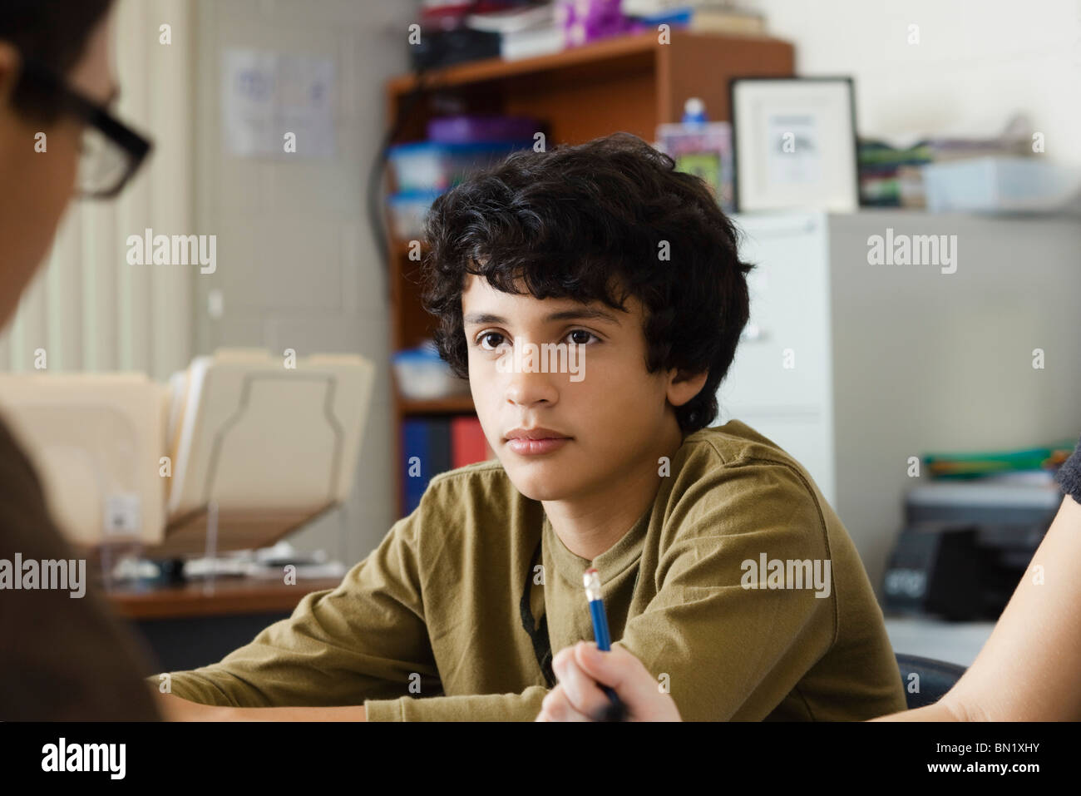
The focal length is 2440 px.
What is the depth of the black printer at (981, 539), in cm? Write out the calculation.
Endpoints: (884, 611), (1052, 475)
Real span ≈ 33.0 cm
Span in pixels = √((1052 − 884)² + (611 − 475)²) = 216 px
Depth = focal length × real span ÷ span in pixels = 2440 × 33.0 ÷ 216 = 372.8 cm
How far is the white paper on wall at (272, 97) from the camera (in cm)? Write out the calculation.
Endpoints: (221, 103), (337, 103)
Real span ≈ 24.1 cm
Span in pixels = 337 − 221 = 116 px
Depth = focal length × real span ÷ span in pixels = 2440 × 24.1 ÷ 116 = 506.9 cm
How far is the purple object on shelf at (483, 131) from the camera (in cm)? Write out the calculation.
Endpoints: (426, 130), (541, 128)
Real span ≈ 23.2 cm
Span in pixels = √((541 − 426)² + (130 − 128)²) = 115 px
Depth = focal length × real span ÷ span in pixels = 2440 × 23.2 ÷ 115 = 492.2 cm
